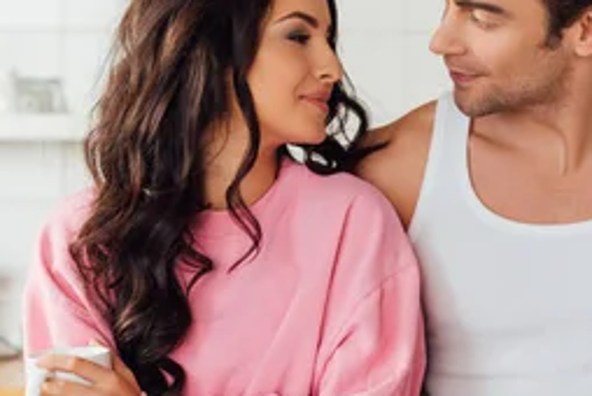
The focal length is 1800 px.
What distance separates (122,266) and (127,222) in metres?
0.04

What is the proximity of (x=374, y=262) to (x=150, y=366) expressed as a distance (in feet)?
0.78

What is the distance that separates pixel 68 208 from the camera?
1.81m

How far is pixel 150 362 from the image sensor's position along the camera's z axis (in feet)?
5.65

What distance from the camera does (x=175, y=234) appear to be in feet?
5.73

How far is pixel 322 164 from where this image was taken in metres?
1.89

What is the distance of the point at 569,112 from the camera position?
190cm

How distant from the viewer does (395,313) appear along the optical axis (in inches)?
69.2

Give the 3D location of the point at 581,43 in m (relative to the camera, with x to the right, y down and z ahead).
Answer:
(0.30, -0.16, 1.86)

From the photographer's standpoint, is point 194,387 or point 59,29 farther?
point 59,29

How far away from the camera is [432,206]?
1.86 metres

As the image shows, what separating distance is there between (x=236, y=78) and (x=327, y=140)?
17 centimetres

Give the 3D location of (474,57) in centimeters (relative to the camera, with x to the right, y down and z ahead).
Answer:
(18, -14, 182)

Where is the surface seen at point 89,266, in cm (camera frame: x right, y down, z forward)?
(-20, 7, 176)

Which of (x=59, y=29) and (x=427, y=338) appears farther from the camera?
(x=59, y=29)

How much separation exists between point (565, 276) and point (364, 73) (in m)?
2.44

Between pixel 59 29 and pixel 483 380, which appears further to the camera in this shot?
pixel 59 29

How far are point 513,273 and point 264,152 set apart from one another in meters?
0.28

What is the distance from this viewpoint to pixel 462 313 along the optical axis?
5.98 feet

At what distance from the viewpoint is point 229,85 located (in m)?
1.77

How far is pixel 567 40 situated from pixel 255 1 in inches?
13.2
